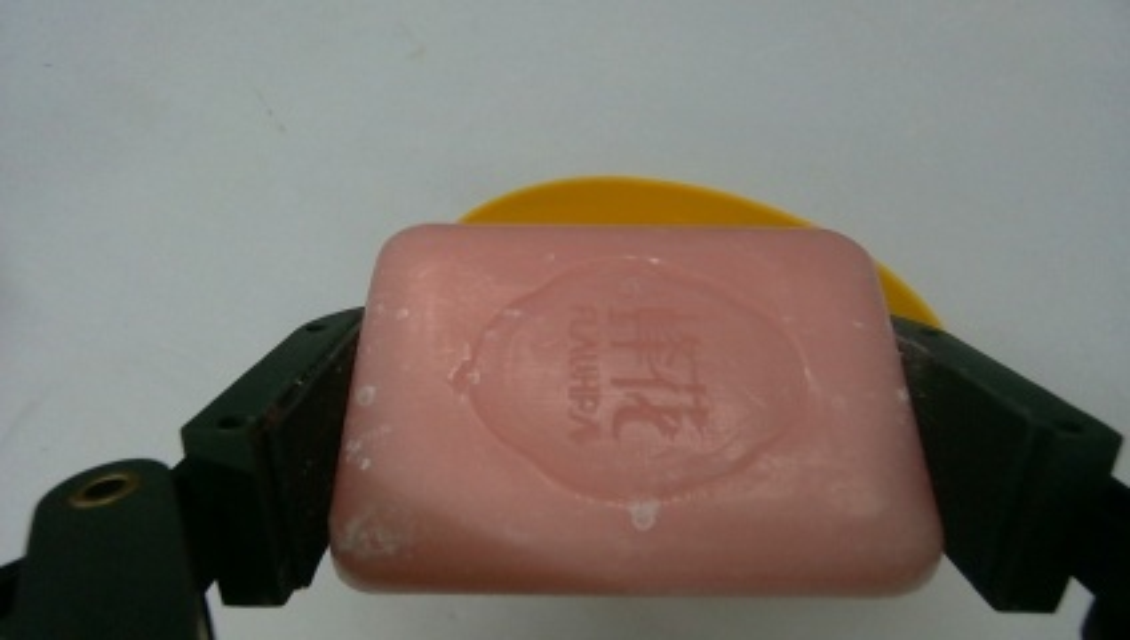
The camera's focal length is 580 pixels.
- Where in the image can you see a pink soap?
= (627, 412)
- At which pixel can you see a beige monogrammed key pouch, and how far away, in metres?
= Not in view
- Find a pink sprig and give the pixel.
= Not in the image
